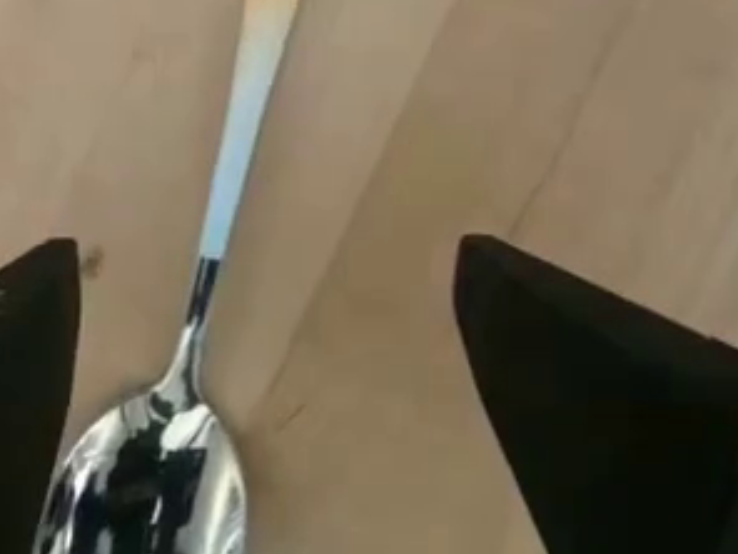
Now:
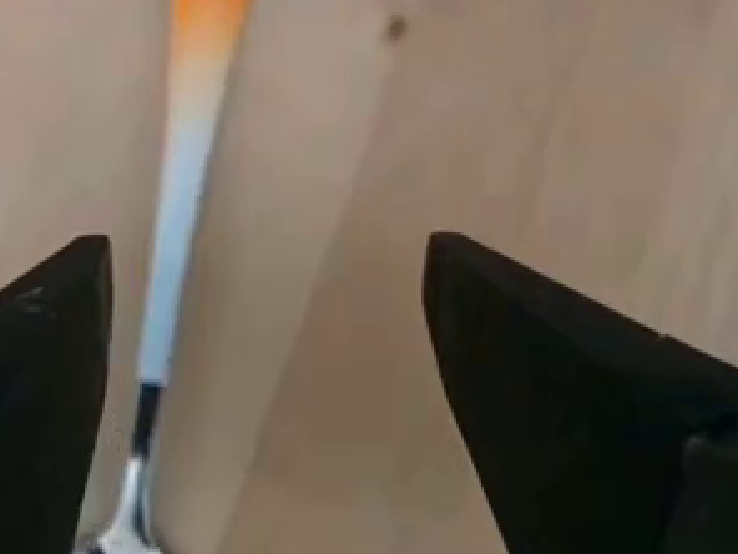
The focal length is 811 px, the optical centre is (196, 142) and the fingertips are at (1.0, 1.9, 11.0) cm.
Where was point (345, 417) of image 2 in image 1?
[382, 309]
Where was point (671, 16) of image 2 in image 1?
out of view
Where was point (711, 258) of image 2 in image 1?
out of view
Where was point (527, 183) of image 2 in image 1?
[572, 116]
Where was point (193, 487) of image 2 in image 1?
[239, 349]
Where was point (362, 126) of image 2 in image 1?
[429, 46]
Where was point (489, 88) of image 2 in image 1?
[553, 20]
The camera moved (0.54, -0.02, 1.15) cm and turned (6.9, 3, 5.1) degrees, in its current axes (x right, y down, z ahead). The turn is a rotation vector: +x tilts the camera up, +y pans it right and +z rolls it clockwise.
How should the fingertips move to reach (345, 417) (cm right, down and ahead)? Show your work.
In image 1: (382, 309)
Lens distortion: small, but there's too little parallax to triangulate reliably
Estimated depth ≈ 13.3 cm
Right of the camera = (x - centre x) · depth / focal length = (345 - 196) · 13.3 / 811 = 2.4 cm
Down from the camera = (y - centre y) · depth / focal length = (417 - 142) · 13.3 / 811 = 4.5 cm
Offset = (right, down, depth) - fingertips = (2.4, 4.5, 13.3) - (1.0, 1.9, 11.0) = (1.4, 2.6, 2.3) cm
Is that point where the fingertips would close? no
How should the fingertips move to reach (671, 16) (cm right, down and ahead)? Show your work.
In image 1: out of view, so can't triangulate
Estimated depth ≈ 14.0 cm
Right of the camera = (x - centre x) · depth / focal length = (671 - 196) · 14.0 / 811 = 8.2 cm
Down from the camera = (y - centre y) · depth / focal length = (16 - 142) · 14.0 / 811 = -2.2 cm
Offset = (right, down, depth) - fingertips = (8.2, -2.2, 14.0) - (1.0, 1.9, 11.0) = (7.2, -4.1, 3.0) cm
Is that point where the fingertips would close? no
